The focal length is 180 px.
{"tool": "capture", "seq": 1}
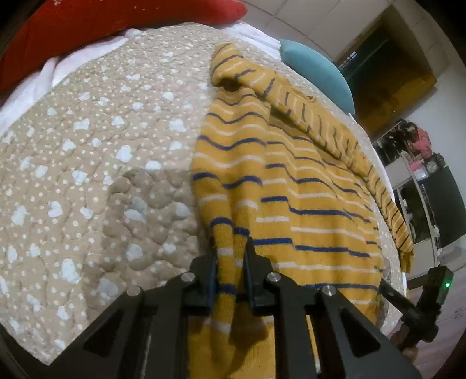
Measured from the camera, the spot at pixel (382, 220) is 32.9 cm away.
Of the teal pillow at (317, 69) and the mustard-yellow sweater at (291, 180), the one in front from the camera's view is the mustard-yellow sweater.
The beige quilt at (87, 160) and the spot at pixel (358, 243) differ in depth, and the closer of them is the beige quilt at (87, 160).
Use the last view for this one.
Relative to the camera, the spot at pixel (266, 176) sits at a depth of 16.4 cm.
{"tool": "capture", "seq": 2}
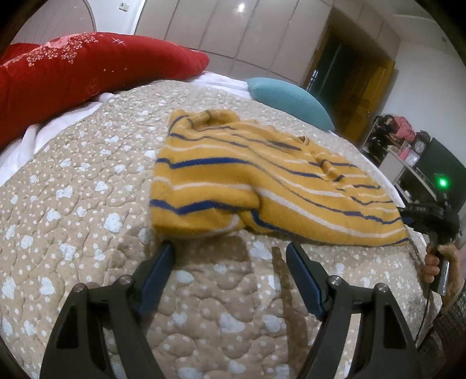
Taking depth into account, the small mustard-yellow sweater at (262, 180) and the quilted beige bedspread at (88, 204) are 13.7 cm apart.
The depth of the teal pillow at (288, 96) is 65.5 cm.
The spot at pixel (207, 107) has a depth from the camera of 36.9 cm.
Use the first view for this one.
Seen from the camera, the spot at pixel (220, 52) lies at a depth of 23.1 cm.
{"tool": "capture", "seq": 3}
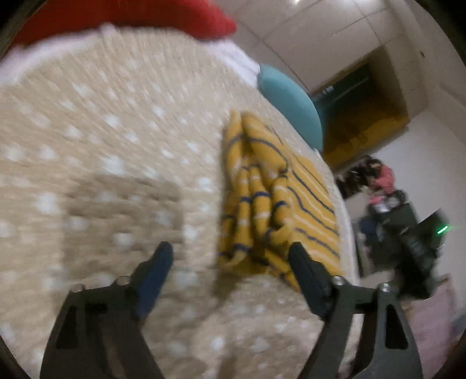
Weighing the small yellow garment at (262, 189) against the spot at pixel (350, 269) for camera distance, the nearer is the small yellow garment at (262, 189).
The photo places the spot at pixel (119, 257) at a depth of 9.0 cm.
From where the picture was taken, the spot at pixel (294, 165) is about 22.2 cm away.
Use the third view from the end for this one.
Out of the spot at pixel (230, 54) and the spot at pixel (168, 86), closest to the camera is the spot at pixel (168, 86).
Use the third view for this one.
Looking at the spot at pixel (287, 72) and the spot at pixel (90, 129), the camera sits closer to the spot at pixel (90, 129).
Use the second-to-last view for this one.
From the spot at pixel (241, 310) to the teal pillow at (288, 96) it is 78.8 cm.
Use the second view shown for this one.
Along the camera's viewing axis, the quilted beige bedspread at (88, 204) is 10.5 cm out.
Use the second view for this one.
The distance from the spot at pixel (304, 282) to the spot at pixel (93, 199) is 15.8 cm.
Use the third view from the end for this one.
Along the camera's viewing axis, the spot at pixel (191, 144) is 15.8 cm out.
